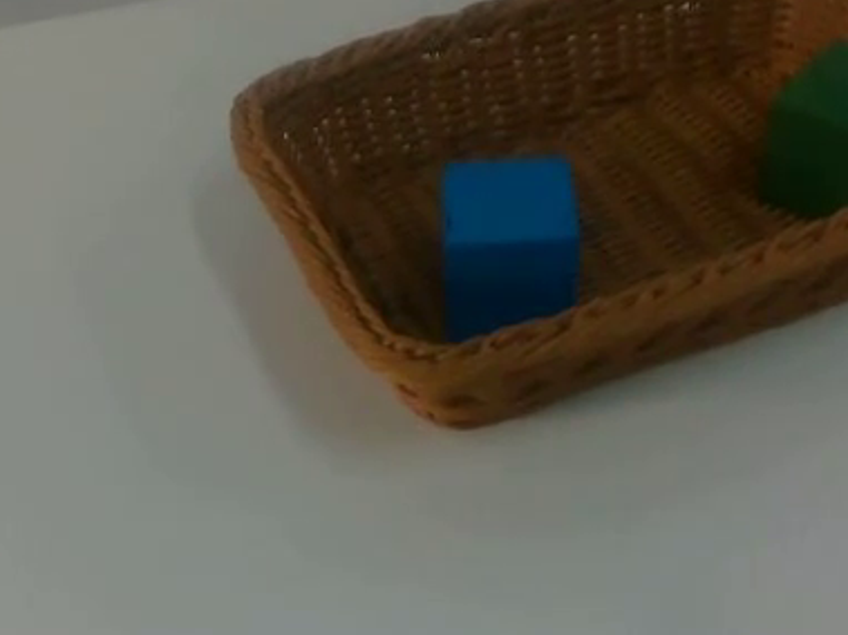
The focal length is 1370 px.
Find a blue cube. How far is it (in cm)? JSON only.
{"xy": [511, 209], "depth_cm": 50.9}
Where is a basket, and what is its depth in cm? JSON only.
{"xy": [641, 68], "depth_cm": 62.1}
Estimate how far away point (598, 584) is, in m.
0.474
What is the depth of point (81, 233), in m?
0.617
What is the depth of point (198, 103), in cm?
67.3
